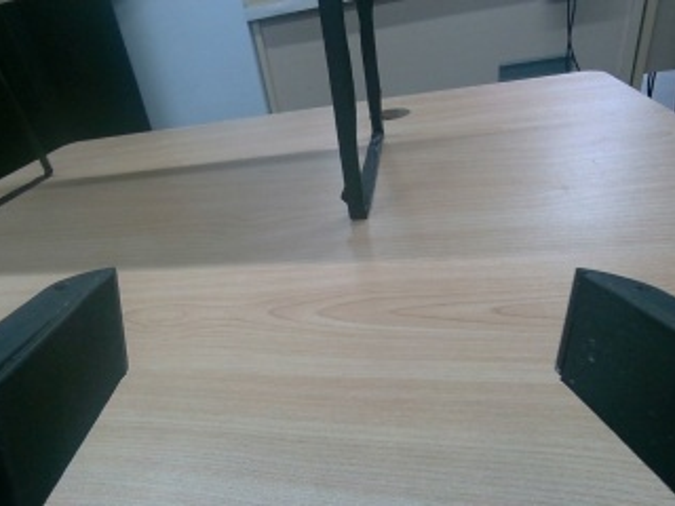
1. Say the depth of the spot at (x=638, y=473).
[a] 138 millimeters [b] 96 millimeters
[a]
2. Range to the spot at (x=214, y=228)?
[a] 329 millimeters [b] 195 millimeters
[a]
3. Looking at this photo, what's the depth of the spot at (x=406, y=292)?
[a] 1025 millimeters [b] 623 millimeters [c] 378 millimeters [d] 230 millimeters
[d]
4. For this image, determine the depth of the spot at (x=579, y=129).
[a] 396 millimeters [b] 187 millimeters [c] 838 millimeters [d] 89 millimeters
[a]
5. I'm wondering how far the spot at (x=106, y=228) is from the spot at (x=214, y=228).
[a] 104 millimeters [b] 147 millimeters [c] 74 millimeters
[a]
